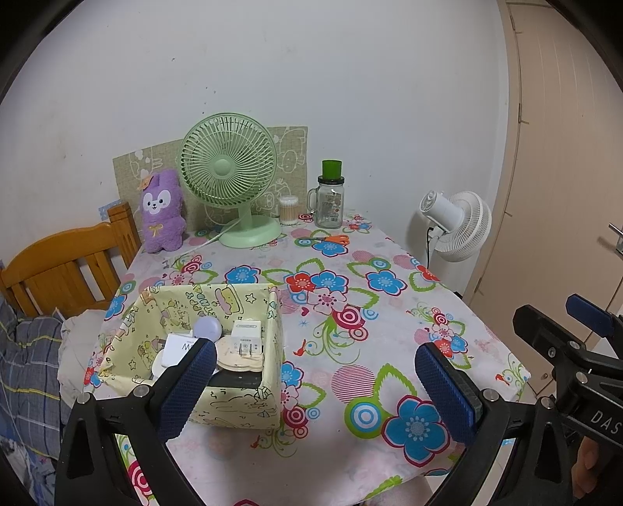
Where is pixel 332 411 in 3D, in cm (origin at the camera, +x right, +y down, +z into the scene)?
(2.2, 16.5, 24.9)

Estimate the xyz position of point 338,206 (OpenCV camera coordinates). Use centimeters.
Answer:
(6.7, -17.8, 63.1)

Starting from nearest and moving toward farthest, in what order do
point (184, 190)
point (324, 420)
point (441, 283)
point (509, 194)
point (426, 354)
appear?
point (426, 354) < point (324, 420) < point (441, 283) < point (184, 190) < point (509, 194)

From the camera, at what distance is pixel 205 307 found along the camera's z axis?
30.0 centimetres

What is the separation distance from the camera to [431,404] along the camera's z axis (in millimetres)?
245

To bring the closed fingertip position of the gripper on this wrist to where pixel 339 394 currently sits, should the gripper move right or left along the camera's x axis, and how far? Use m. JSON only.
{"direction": "right", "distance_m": 0.032}

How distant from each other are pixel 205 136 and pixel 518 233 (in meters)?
1.349

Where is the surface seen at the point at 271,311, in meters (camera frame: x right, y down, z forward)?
(-0.046, 0.043, 0.255)

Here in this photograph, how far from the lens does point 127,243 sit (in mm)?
558

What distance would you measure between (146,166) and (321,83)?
562 mm

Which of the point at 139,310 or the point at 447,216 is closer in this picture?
the point at 139,310

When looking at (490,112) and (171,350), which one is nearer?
(171,350)

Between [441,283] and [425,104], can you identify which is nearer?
[441,283]

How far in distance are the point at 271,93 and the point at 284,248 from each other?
1.462 feet

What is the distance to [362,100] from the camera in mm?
602

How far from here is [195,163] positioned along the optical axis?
1.346ft

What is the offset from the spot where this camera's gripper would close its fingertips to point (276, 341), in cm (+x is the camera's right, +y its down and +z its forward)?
(-3.8, 3.6, 10.4)

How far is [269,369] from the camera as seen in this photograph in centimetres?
19.5

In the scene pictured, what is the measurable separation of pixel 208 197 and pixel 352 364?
430mm

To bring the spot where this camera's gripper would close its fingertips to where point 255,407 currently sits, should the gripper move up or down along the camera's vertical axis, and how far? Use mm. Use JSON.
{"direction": "down", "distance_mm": 86}

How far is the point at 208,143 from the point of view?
39.1 cm

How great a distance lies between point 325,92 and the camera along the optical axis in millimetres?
562

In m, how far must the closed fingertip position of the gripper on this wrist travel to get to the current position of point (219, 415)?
0.154

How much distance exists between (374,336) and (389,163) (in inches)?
25.84

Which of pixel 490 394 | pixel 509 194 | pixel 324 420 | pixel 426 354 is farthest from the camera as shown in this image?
pixel 509 194

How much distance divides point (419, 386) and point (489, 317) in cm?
129.2

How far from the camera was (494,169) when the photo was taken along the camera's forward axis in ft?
2.975
